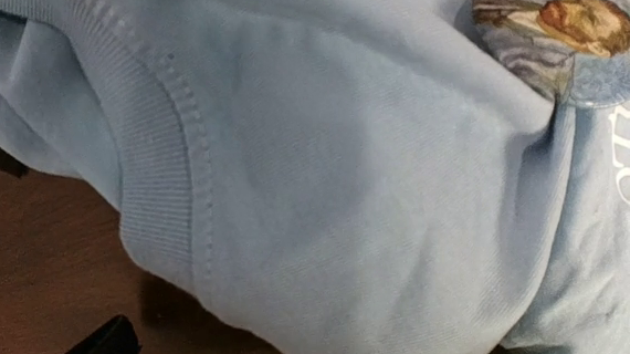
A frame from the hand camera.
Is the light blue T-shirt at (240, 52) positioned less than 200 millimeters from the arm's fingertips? yes
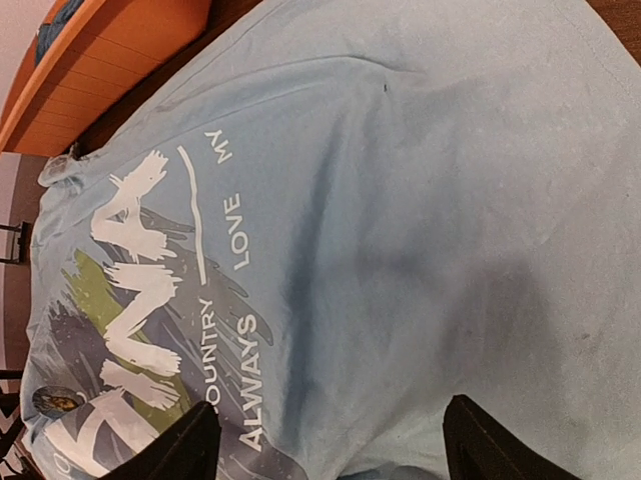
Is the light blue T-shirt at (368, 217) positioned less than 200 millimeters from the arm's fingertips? yes
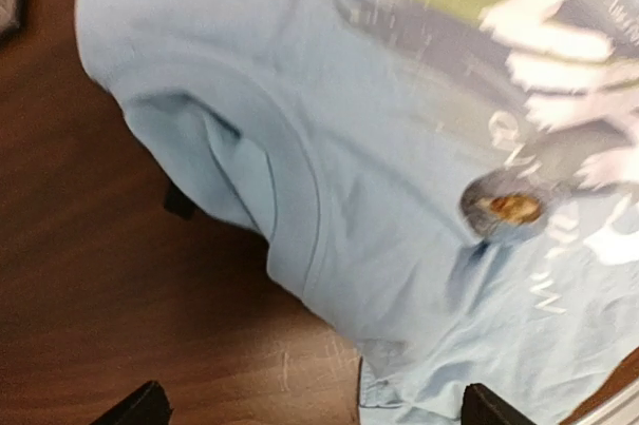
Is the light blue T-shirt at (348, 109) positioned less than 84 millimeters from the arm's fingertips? no
